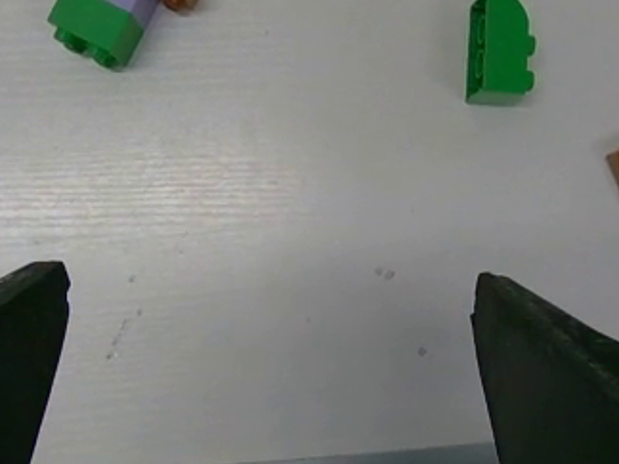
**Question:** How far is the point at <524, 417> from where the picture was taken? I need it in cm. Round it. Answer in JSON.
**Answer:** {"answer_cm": 12}

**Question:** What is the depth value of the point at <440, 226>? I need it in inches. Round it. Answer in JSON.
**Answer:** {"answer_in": 14}

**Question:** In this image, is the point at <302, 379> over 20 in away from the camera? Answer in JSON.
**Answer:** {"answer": false}

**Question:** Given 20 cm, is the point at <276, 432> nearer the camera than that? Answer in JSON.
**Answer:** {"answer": false}

